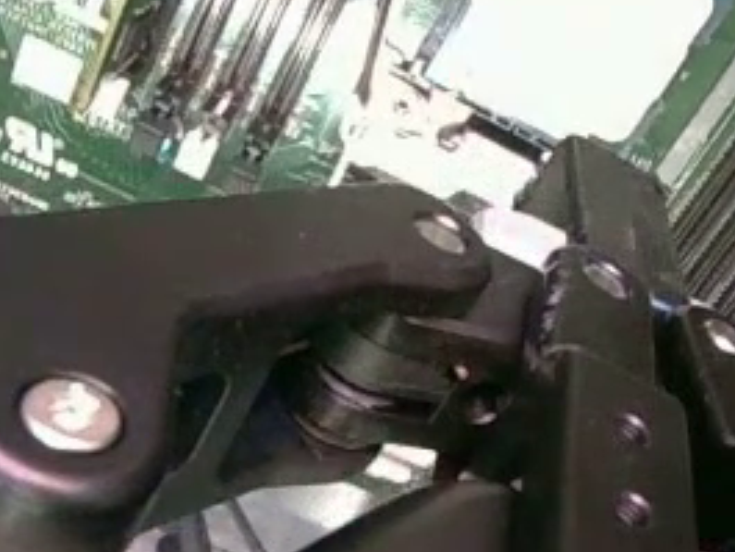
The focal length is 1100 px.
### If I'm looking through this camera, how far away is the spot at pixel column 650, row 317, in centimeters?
11.8 cm.

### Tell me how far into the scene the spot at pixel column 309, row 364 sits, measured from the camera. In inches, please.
I'd say 4.4 in.

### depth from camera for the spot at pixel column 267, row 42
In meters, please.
About 0.240 m.

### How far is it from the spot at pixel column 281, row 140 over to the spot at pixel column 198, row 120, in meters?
It comes to 0.021 m.

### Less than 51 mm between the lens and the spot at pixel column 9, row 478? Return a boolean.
False

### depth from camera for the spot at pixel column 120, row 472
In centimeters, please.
The spot at pixel column 120, row 472 sits about 7.0 cm away.

